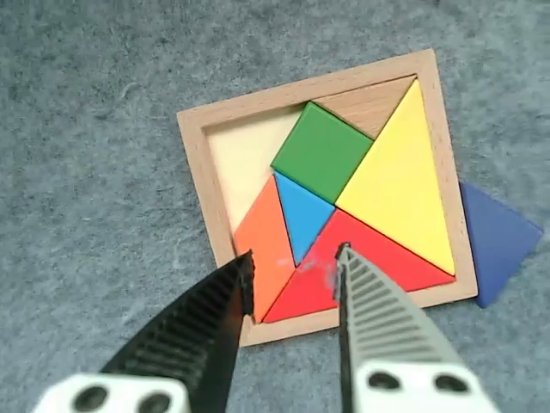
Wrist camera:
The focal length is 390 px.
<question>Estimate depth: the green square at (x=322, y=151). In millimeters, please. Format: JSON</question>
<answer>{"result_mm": 179}</answer>
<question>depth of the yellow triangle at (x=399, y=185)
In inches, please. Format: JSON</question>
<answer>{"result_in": 7.1}</answer>
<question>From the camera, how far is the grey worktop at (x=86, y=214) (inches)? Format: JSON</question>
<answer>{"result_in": 7.7}</answer>
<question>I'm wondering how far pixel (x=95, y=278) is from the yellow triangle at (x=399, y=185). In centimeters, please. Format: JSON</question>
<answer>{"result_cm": 15.8}</answer>
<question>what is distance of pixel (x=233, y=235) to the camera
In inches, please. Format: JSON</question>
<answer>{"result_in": 7.5}</answer>
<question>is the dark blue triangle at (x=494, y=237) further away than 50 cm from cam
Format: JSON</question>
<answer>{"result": false}</answer>
